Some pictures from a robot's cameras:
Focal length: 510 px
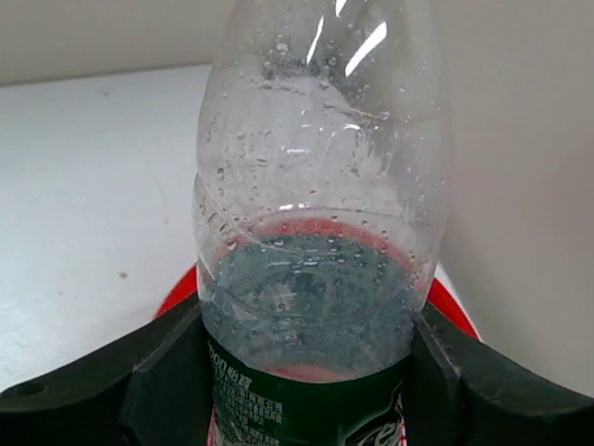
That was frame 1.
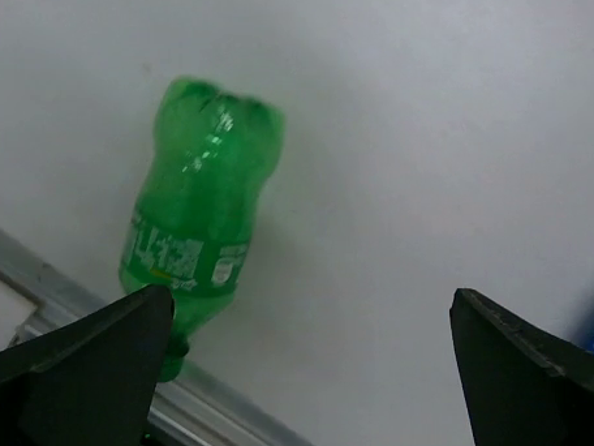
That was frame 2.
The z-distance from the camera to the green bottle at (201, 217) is 0.238 meters.
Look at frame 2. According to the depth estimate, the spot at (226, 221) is 0.243 meters from the camera.
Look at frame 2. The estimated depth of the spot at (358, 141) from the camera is 0.283 meters.
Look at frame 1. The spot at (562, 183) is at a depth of 0.600 meters.
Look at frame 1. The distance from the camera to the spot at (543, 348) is 0.677 meters.
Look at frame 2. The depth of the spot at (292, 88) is 0.278 meters.
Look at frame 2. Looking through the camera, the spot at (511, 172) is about 0.284 meters away.
